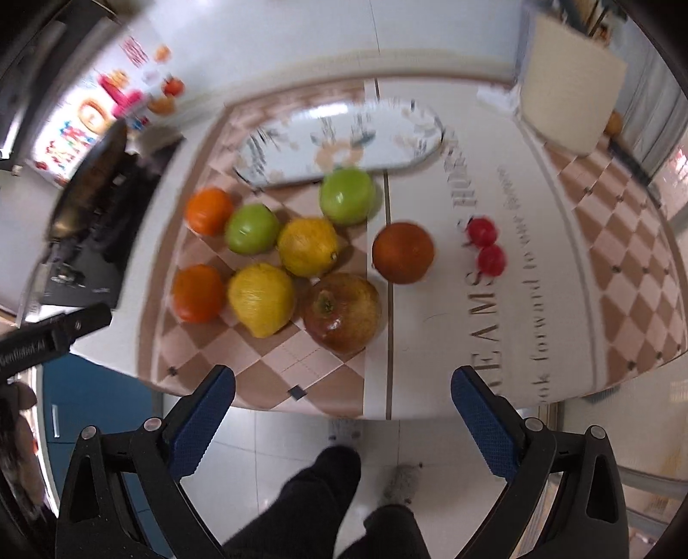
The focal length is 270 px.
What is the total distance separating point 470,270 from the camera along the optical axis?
0.23 meters

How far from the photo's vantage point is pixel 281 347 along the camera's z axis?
0.25 metres

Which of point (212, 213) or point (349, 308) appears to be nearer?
point (349, 308)

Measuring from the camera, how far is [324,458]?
758 millimetres

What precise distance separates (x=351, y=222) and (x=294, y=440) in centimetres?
97.7

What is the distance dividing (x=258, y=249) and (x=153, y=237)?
24.0 cm

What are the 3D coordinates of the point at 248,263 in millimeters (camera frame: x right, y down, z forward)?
(-105, -33, 286)

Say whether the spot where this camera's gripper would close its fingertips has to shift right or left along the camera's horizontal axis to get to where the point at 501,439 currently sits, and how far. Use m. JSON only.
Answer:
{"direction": "right", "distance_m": 0.050}

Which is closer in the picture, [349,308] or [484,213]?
[349,308]

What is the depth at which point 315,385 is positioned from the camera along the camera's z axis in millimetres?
229

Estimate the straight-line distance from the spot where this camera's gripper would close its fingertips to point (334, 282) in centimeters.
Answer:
8.5

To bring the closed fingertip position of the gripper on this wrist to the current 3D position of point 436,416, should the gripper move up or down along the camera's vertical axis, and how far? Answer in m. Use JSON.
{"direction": "down", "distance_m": 0.069}

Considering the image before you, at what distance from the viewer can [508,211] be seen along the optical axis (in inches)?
9.66

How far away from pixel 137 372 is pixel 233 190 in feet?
0.95

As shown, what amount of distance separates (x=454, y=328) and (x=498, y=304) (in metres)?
0.05

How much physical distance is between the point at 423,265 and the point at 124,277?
0.45 meters

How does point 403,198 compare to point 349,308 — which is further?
point 403,198

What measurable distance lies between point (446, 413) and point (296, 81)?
0.59 meters

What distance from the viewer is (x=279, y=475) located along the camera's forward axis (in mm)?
901

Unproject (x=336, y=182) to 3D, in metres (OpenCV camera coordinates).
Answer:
(-0.005, -0.103, 0.236)

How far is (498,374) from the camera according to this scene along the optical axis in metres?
0.20

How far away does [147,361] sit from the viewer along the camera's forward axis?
274 mm

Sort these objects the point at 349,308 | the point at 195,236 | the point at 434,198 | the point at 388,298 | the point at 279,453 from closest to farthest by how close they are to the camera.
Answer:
the point at 349,308 < the point at 388,298 < the point at 434,198 < the point at 195,236 < the point at 279,453

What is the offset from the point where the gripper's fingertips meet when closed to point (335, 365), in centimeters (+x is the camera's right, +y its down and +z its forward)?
(-0.7, 2.8, 10.2)

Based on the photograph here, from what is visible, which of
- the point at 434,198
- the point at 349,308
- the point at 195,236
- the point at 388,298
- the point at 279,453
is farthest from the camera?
the point at 279,453

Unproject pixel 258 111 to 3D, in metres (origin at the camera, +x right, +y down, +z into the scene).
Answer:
(-0.162, -0.348, 0.407)

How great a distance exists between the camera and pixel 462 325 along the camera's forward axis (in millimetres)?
220
